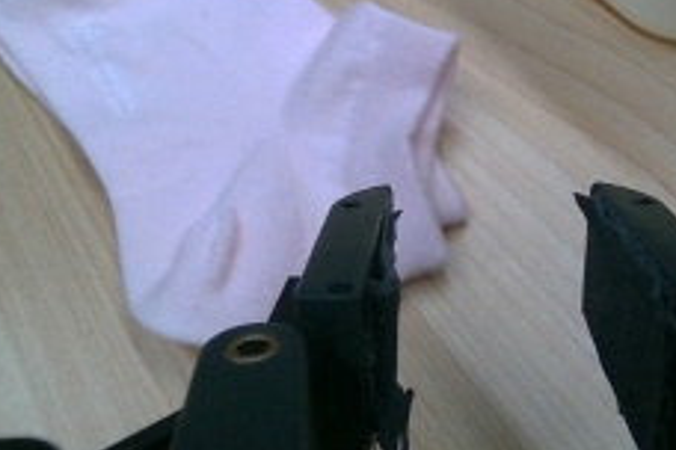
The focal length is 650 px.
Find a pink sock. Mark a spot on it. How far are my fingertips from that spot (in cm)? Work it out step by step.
Where the fingertips would meet: pixel (488, 229), depth ≈ 11.2 cm
Pink sock: pixel (244, 108), depth ≈ 17.7 cm
Forward = object depth - fingertip depth = 17.7 - 11.2 = 6.5 cm
Right of the fingertips ≈ -6.2 cm
Down from the fingertips ≈ -3.0 cm
Distance = sqrt(forward^2 + right^2 + down^2) = sqrt(6.5^2 + (-6.2)^2 + (-3.0)^2) = 9.5 cm
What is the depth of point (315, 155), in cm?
16.3
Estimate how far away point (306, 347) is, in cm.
6.9
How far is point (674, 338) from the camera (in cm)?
6.8
